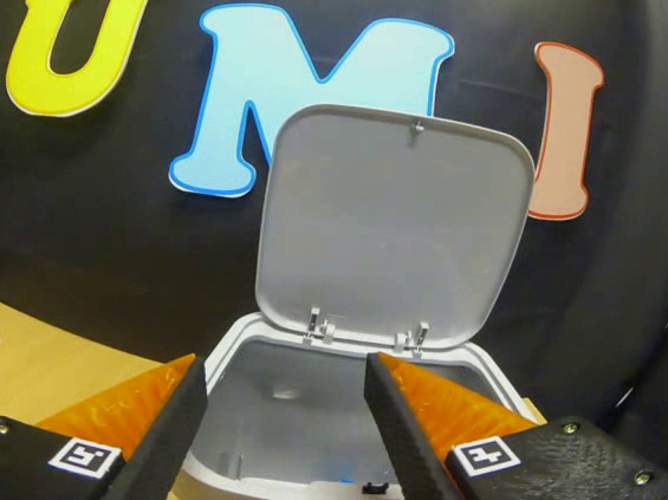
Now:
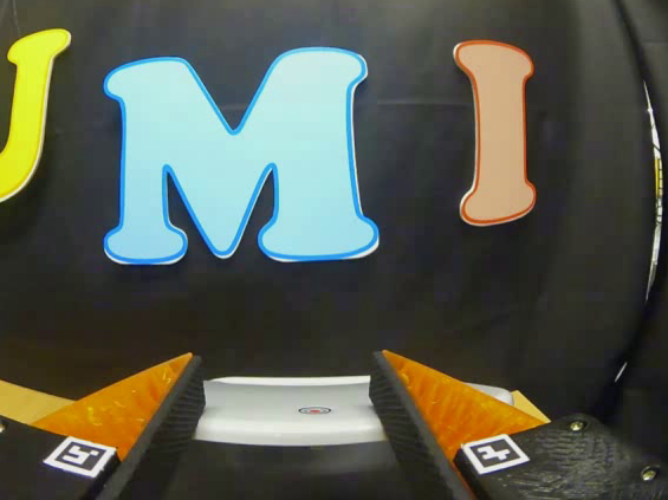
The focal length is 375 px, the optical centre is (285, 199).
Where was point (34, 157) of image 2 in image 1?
[114, 78]
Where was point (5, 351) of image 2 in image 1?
[26, 274]
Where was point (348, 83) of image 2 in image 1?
[435, 56]
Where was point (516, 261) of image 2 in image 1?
[557, 261]
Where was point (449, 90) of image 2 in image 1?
[527, 83]
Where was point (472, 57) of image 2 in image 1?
[550, 57]
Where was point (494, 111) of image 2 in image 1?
[564, 112]
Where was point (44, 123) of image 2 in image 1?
[130, 47]
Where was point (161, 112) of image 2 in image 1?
[252, 52]
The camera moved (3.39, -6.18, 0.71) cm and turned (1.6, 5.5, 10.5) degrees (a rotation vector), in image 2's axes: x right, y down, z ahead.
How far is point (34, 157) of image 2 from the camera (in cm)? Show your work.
Match in image 1: (114, 78)
Lens distortion: too large to triangulate
Estimated depth ≈ 44.2 cm
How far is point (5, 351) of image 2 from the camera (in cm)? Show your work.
Match in image 1: (26, 274)
Lens distortion: too large to triangulate
Estimated depth ≈ 48.8 cm
